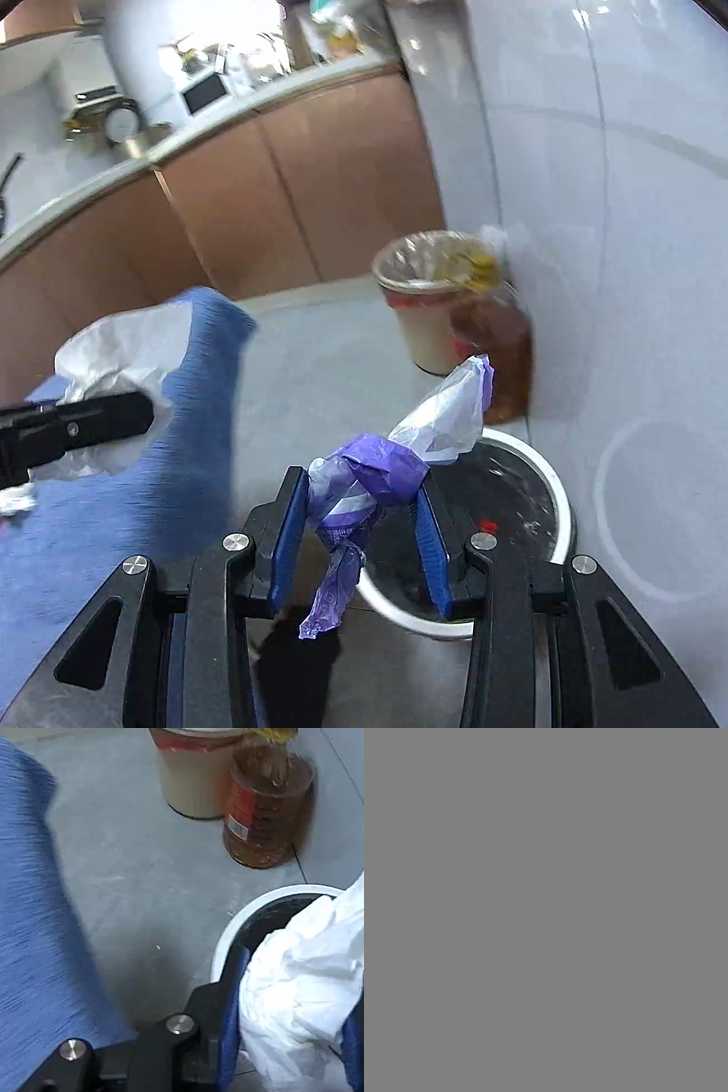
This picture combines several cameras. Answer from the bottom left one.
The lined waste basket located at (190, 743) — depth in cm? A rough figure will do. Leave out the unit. 60
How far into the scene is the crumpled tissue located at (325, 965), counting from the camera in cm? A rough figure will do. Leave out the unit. 9
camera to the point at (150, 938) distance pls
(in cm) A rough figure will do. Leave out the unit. 70
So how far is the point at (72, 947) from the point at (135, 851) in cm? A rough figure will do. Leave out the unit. 59
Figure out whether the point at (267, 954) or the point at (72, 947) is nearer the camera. point at (267, 954)
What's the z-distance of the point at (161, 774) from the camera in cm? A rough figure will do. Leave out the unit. 76
